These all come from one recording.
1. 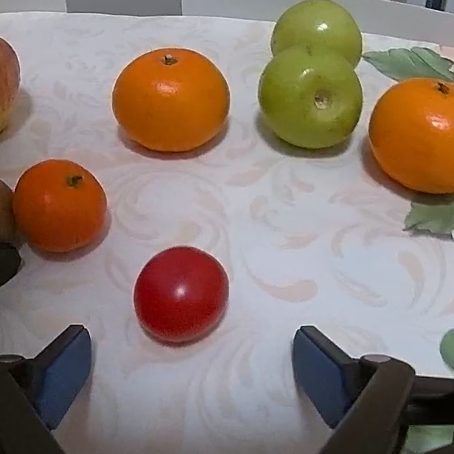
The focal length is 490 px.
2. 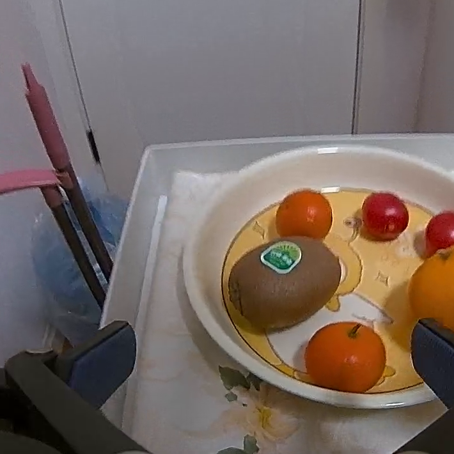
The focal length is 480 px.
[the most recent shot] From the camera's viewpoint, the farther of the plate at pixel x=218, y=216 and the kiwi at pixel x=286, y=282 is the plate.
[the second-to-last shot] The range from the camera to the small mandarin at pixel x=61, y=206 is 0.182 metres.
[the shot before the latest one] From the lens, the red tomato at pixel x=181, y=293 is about 0.156 metres away.
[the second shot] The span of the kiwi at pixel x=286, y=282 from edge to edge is 0.061 metres.
